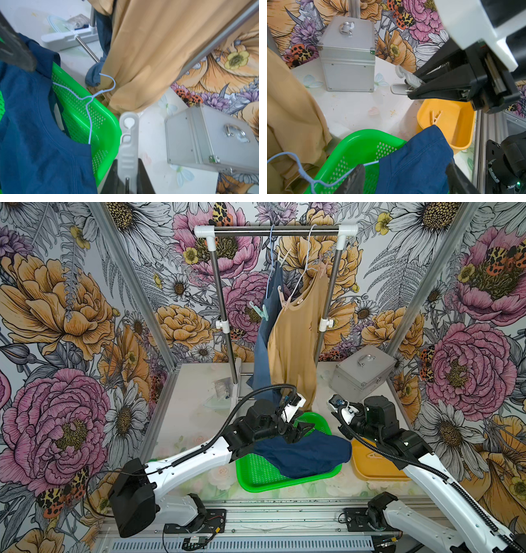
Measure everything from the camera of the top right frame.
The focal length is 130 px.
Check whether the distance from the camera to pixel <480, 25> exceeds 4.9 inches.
no

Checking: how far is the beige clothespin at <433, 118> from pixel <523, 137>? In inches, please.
9.3 inches

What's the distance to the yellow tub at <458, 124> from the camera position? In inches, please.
18.5 inches

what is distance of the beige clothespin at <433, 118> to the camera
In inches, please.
18.1 inches

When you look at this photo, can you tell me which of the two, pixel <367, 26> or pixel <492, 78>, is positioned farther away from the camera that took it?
pixel <367, 26>

